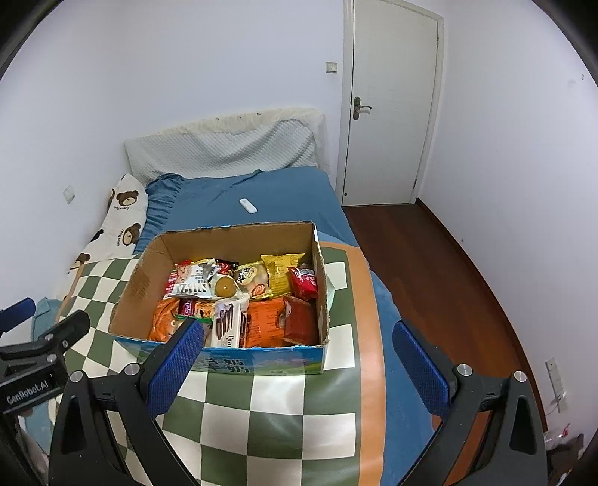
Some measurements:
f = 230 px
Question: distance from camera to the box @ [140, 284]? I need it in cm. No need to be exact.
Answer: 35 centimeters.

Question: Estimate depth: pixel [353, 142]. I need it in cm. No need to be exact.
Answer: 164 centimeters.

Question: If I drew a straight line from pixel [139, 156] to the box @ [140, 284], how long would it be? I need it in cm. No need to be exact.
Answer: 152 centimeters.

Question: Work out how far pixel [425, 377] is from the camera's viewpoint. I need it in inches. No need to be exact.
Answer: 3 inches.

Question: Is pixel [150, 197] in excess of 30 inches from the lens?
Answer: Yes.

